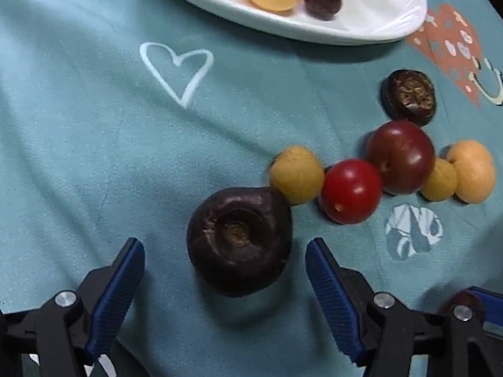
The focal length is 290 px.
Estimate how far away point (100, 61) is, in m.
0.151
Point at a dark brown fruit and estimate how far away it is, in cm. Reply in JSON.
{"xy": [407, 92], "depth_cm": 15.1}
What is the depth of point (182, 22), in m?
0.169
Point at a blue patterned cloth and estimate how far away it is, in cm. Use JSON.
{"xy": [45, 113], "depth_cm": 13.9}
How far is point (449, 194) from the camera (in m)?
0.134
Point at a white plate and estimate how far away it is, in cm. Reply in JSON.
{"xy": [389, 13], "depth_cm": 18.9}
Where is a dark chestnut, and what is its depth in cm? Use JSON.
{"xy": [241, 229], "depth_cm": 11.4}
